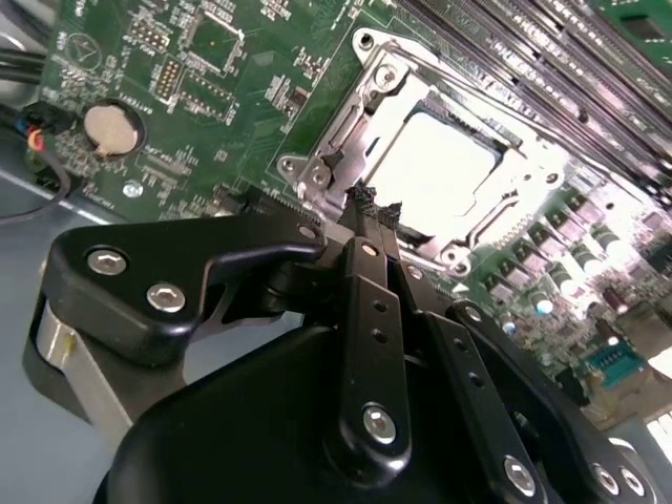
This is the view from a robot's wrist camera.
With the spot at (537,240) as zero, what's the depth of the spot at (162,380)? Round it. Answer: about -12 centimetres
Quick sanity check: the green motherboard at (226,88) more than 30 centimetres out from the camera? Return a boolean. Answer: false
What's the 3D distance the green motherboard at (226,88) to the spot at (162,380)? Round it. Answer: about 12 centimetres
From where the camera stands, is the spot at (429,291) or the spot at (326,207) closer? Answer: the spot at (429,291)
